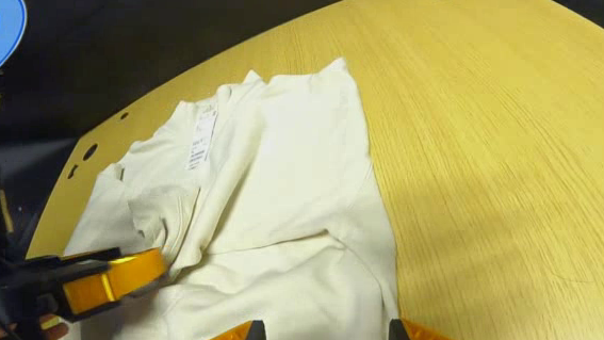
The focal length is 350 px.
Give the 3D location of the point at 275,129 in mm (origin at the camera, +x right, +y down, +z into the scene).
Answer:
(-32, -56, 412)

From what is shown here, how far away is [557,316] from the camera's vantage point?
15.6 cm

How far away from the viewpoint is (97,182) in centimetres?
54.5

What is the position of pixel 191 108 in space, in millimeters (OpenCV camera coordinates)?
(-194, -123, 567)

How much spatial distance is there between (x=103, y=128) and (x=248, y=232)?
688 mm

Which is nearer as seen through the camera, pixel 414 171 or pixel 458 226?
pixel 458 226

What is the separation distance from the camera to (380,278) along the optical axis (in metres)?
0.225

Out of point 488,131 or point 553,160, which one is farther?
point 488,131

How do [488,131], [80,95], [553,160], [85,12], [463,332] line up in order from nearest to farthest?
[463,332]
[553,160]
[488,131]
[85,12]
[80,95]

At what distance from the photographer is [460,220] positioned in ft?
0.785

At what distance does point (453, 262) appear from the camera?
0.720ft

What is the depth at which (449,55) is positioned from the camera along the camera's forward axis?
15.06 inches

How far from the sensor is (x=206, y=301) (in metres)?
0.268

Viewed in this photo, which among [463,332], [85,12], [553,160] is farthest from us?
[85,12]

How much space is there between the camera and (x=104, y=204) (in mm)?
485

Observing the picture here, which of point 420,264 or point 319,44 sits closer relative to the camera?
point 420,264

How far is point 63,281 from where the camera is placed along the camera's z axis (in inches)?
8.03

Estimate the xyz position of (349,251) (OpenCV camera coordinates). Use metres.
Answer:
(0.037, 0.071, 0.254)

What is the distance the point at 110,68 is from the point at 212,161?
18.79 inches

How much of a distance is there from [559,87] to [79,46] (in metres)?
0.836

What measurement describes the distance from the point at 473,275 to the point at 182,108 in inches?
21.56

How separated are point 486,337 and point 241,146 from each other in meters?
0.326

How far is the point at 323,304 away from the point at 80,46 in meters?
0.735
